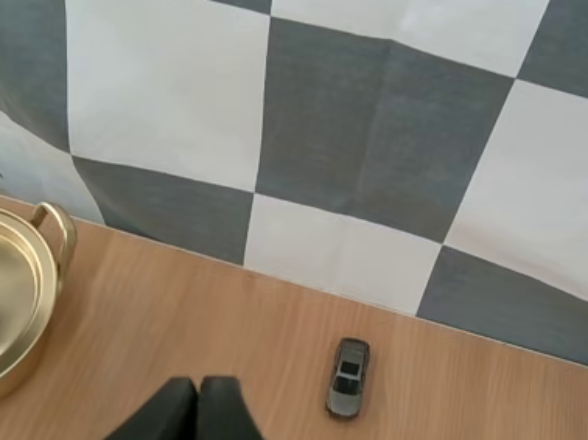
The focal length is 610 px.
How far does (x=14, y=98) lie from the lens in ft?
1.624

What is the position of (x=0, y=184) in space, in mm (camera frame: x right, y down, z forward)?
(-320, -39, 643)

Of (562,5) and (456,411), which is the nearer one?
(562,5)

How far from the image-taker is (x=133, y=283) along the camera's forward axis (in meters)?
0.518

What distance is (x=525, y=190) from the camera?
410 millimetres

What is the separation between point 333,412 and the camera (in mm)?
452

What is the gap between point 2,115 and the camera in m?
0.523

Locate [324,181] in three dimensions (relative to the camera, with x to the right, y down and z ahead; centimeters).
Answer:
(2.3, -3.0, 46.7)

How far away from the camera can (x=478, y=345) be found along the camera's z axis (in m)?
0.512

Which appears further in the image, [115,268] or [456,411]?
[115,268]

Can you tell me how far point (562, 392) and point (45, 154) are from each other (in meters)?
0.482

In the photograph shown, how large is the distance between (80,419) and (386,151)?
0.991ft

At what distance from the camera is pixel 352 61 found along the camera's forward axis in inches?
15.35

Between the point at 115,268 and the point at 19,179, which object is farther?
the point at 19,179

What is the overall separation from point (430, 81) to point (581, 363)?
289mm

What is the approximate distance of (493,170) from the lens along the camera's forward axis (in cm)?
40.8

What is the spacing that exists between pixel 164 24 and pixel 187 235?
19.2 centimetres

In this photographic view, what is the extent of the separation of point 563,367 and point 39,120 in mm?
483

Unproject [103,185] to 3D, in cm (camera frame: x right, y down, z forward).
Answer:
(-16.7, -3.0, 52.2)

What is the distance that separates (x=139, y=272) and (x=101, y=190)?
8.0 centimetres

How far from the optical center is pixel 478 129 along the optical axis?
15.44 inches

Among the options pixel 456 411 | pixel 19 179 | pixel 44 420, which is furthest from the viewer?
pixel 19 179

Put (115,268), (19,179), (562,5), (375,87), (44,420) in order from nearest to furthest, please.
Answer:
(562,5) < (375,87) < (44,420) < (115,268) < (19,179)
